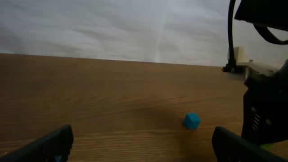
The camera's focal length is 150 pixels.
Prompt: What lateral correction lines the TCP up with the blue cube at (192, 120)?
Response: Roughly 4.2 in to the right for the blue cube at (192, 120).

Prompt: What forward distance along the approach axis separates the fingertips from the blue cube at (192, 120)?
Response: Approximately 7.9 in.

